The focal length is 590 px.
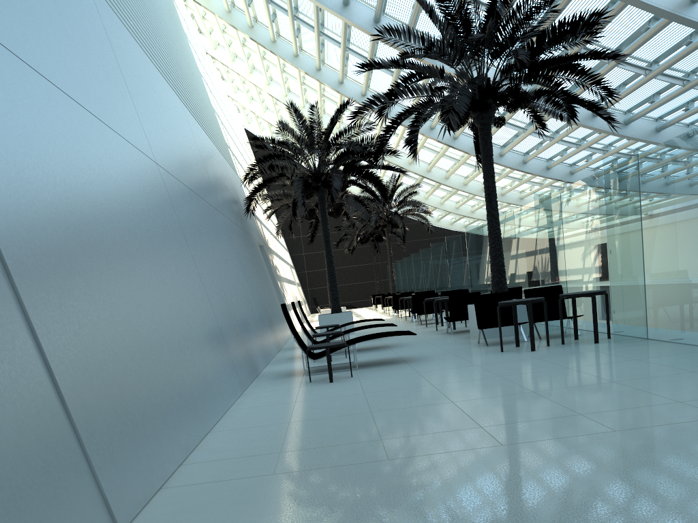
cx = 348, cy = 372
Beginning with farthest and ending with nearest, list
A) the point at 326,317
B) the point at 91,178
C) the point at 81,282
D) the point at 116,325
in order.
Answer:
the point at 326,317 > the point at 91,178 > the point at 116,325 > the point at 81,282

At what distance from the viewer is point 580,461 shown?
369cm

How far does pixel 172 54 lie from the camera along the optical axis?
14.0 meters

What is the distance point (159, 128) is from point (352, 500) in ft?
25.2

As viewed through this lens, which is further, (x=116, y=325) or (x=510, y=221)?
(x=510, y=221)

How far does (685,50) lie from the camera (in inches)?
494

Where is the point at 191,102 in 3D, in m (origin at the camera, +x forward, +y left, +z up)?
(14.61, 3.86, 6.63)

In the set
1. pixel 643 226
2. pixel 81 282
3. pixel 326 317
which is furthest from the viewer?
pixel 326 317

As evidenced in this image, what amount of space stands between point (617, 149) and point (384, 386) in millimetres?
16362

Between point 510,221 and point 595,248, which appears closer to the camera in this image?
point 595,248

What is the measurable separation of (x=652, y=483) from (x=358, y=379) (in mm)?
5279

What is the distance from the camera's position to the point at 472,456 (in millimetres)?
4061

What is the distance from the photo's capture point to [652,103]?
1552 cm

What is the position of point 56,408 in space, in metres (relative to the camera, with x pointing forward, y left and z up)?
(3.21, 1.58, -0.20)

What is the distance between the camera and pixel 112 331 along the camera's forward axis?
433 centimetres

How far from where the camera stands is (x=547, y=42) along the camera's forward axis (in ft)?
34.5

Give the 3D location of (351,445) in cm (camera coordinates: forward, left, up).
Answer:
(476, -2, -59)

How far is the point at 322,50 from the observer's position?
21.0 m

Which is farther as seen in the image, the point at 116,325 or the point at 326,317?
the point at 326,317

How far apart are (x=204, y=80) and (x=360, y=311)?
16662mm

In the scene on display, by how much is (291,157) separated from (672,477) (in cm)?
1493

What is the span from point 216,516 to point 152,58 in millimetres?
10171

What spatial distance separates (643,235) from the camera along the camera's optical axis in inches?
336
